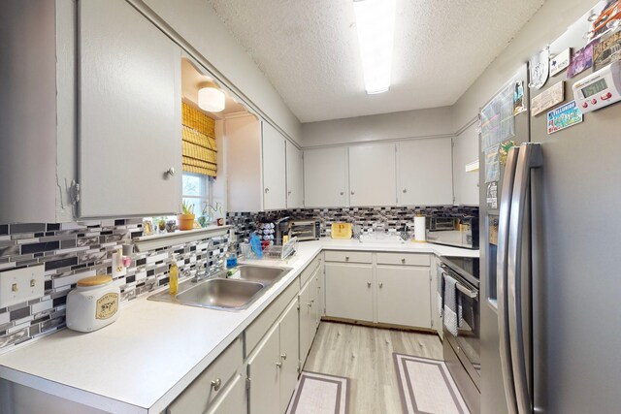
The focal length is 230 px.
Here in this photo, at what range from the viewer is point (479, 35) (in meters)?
1.51

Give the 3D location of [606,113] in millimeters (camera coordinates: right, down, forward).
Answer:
(534, -168, 408)

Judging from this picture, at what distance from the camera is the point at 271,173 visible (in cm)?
207

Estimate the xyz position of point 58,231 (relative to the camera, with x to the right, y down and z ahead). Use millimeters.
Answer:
(-965, 93, 869)

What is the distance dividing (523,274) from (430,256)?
6.13 feet

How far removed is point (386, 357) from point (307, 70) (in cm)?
252

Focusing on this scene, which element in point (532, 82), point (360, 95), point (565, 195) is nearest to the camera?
point (565, 195)

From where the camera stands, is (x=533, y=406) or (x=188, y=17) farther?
(x=188, y=17)

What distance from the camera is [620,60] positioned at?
15.2 inches

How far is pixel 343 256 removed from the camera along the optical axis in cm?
250

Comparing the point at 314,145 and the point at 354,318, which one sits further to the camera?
the point at 314,145

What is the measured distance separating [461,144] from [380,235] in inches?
52.7

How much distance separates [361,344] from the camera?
215 cm

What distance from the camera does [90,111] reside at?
0.67 metres

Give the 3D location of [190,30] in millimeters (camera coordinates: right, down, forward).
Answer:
(-561, -826, 1061)

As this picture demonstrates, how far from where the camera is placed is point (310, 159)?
3.01 metres

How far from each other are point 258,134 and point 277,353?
5.11ft

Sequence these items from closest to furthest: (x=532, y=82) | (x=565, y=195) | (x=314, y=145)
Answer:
1. (x=565, y=195)
2. (x=532, y=82)
3. (x=314, y=145)

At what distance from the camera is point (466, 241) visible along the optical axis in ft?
6.92

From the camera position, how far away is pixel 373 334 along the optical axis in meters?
2.32

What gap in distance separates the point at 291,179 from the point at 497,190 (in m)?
2.08

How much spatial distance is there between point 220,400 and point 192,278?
31.7 inches

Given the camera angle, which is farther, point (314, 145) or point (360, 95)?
point (314, 145)
